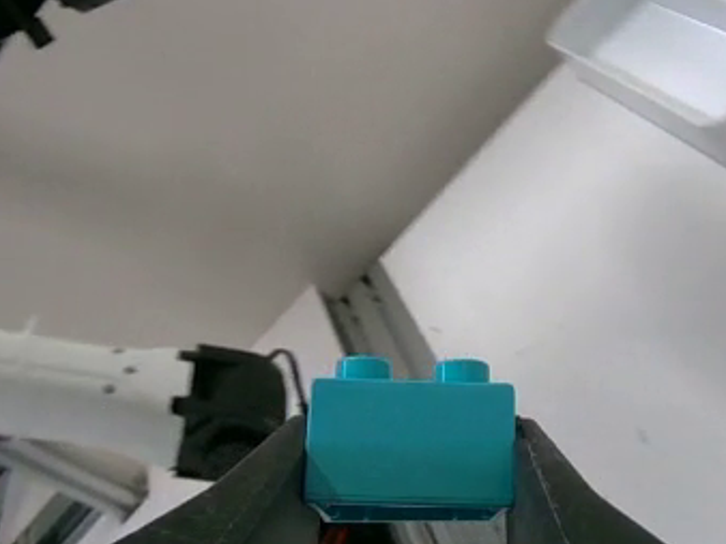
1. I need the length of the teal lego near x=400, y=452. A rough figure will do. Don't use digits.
Three centimetres
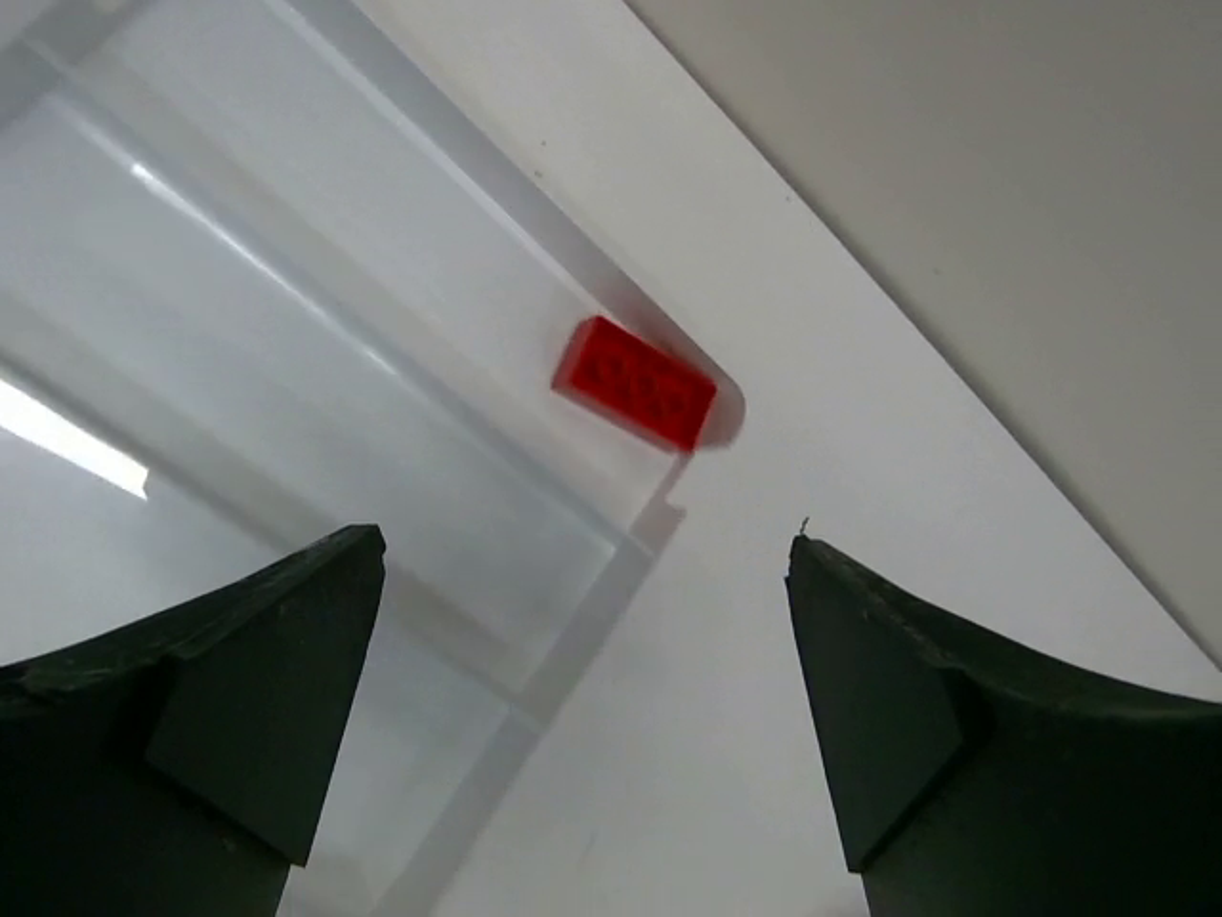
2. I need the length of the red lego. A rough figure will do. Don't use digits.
Seven centimetres
